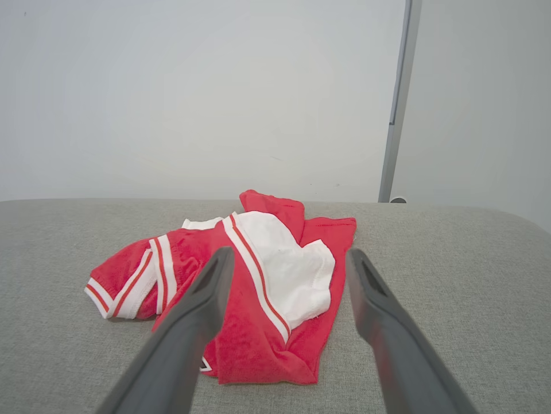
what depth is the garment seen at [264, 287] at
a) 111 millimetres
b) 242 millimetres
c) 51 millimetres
b) 242 millimetres
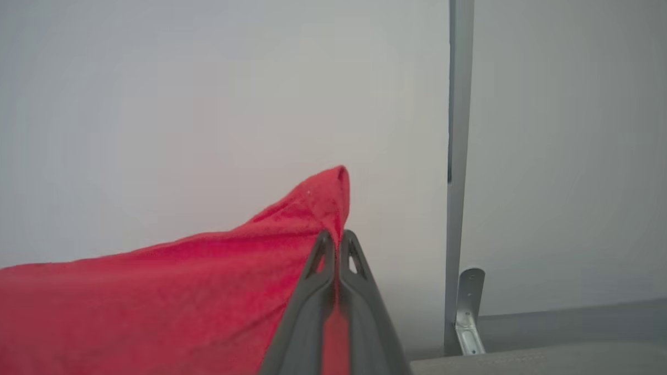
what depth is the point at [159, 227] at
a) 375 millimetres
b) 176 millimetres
a) 375 millimetres
